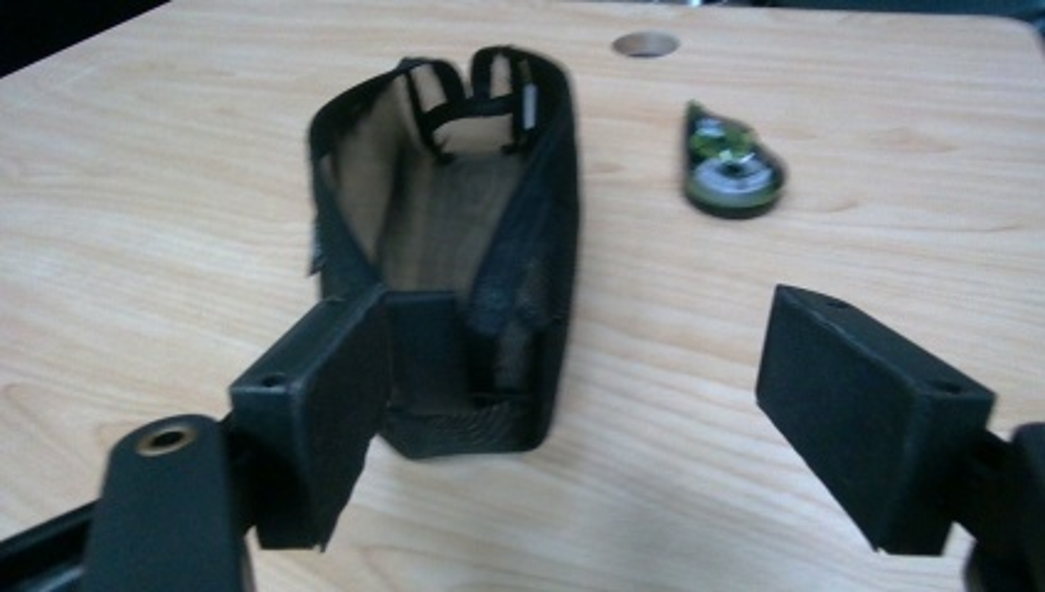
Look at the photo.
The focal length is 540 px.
How wide must the gripper open to fit around the black pouch at [447, 201]? [mm] Answer in a sentence.
Answer:
The estimated width of the black pouch at [447, 201] is 82 millimetres.
